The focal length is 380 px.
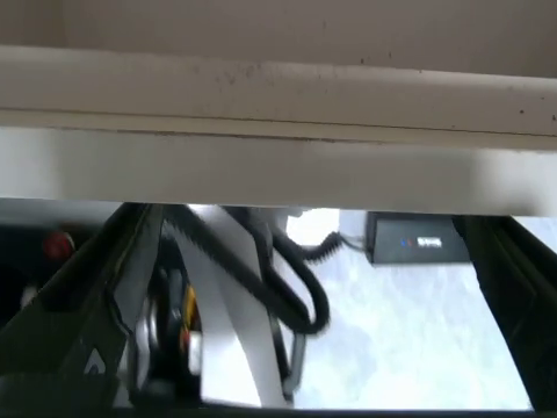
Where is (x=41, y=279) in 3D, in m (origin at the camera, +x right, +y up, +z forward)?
(-0.281, -0.083, 0.449)

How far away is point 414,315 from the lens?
2.572 feet

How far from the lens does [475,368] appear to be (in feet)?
2.77

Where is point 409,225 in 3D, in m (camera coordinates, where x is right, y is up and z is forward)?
(0.243, -0.031, 0.699)

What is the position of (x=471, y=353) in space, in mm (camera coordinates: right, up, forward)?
(427, -319, 824)

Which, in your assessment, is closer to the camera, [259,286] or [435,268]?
[259,286]

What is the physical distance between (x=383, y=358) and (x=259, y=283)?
50.5 cm

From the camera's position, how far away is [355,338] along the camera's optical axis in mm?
807

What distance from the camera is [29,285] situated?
1.483ft

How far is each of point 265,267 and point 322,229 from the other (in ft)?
0.82

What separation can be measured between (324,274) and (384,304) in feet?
0.48

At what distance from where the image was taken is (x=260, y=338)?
479mm

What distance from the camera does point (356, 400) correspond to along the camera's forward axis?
0.88 metres

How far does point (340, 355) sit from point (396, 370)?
5.38 inches

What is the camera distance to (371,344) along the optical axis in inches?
31.99

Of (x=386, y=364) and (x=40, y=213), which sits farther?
(x=386, y=364)

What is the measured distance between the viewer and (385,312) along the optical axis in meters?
0.78

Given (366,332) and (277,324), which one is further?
(366,332)

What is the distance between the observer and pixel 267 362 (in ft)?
1.58

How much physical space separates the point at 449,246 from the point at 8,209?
27.49 inches

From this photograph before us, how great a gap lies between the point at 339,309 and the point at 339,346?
9.8 centimetres
